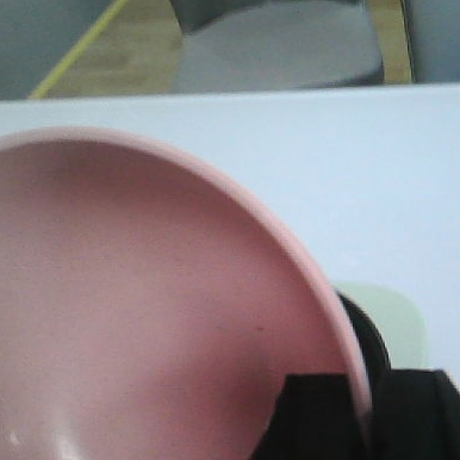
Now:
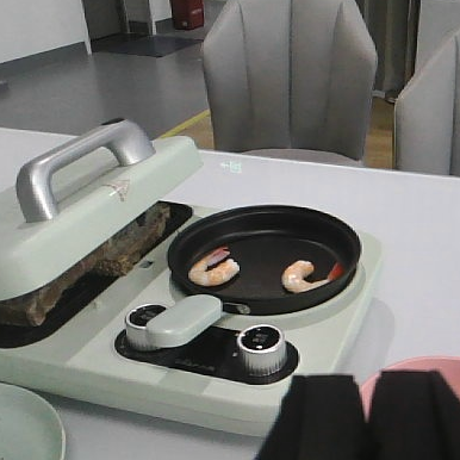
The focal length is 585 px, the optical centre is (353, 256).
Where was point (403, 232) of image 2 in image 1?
[441, 232]
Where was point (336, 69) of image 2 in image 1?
out of view
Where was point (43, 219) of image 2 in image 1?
out of view
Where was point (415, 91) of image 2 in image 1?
out of view
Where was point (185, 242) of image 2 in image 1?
hidden
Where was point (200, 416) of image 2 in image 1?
out of view
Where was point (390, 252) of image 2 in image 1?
[428, 280]
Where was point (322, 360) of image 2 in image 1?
out of view
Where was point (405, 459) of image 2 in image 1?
on the gripper
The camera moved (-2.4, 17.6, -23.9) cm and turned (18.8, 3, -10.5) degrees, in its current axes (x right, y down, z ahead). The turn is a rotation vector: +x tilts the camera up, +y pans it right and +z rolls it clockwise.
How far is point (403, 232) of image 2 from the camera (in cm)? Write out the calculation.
Match in image 1: (441, 232)
Lens distortion: small
With the camera's turn undone = (441, 232) rotated by (-18.8, -3, 10.5) degrees = (398, 442)
Disparity in y = 442 - 232 = 210 px
Pixels from centre = 442 - 256 = 186 px
Depth = (focal length * move down - pixels from centre * move ahead) / disparity = (585 * 17.6 - 186 * (-23.9)) / 210 = (10296 - (-4445.4)) / 210 = 14741.4 / 210 = 70.2 cm
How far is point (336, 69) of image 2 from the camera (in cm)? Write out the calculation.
Match in image 1: out of view, so can't triangulate
Estimated depth: about 167.6 cm
